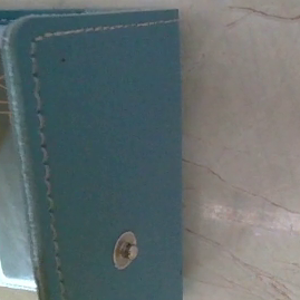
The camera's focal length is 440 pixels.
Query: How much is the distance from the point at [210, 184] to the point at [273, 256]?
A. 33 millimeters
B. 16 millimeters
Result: A.
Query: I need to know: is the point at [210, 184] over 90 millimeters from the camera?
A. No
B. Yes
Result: B.
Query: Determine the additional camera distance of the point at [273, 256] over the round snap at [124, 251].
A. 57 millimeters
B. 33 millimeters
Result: B.
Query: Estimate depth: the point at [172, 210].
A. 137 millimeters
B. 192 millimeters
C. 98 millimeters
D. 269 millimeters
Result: A.
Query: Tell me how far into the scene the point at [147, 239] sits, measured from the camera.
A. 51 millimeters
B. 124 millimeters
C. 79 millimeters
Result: B.
